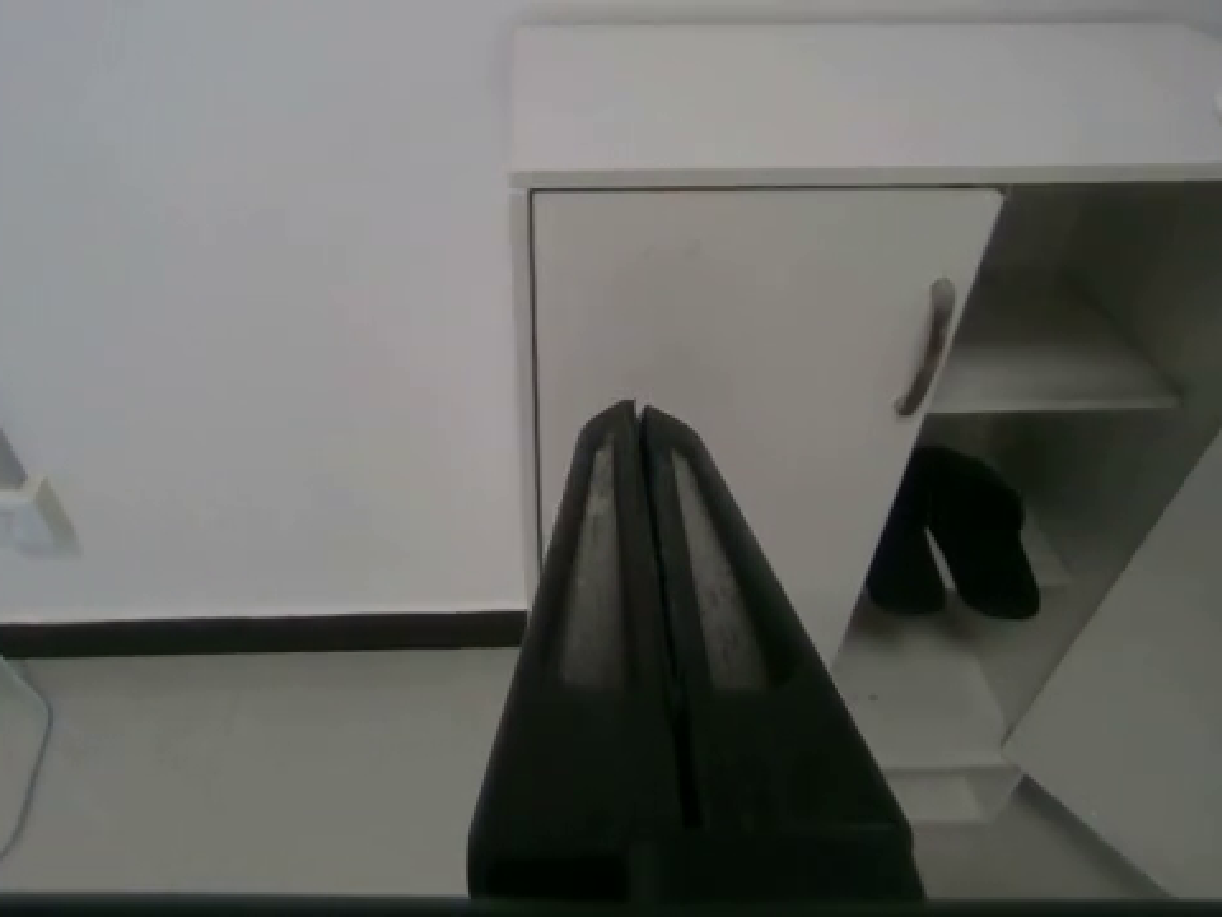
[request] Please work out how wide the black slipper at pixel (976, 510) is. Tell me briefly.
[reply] 7.6 cm or so.
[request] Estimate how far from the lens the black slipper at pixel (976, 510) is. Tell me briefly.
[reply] 73.4 cm from the camera.
